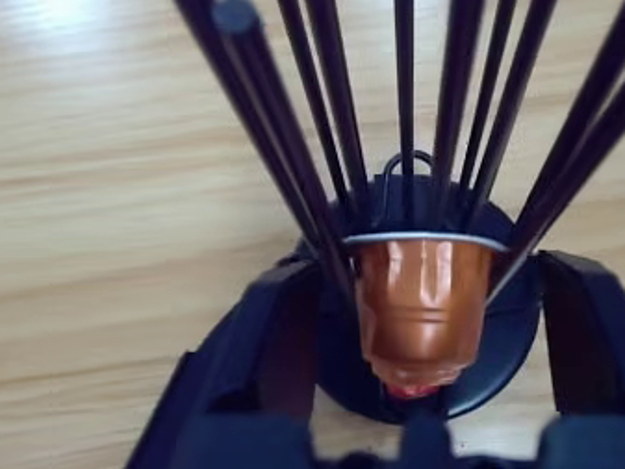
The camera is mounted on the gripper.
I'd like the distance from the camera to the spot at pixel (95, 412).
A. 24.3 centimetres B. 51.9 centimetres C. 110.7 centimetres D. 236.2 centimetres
A
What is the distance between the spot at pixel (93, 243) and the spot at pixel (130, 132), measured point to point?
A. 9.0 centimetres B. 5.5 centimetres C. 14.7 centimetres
B
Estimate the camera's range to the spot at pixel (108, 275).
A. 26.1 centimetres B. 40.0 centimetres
A
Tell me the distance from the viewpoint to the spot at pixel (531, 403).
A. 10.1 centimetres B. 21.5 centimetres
B
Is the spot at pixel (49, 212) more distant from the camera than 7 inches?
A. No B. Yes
B
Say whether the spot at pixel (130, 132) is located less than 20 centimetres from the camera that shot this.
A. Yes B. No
B
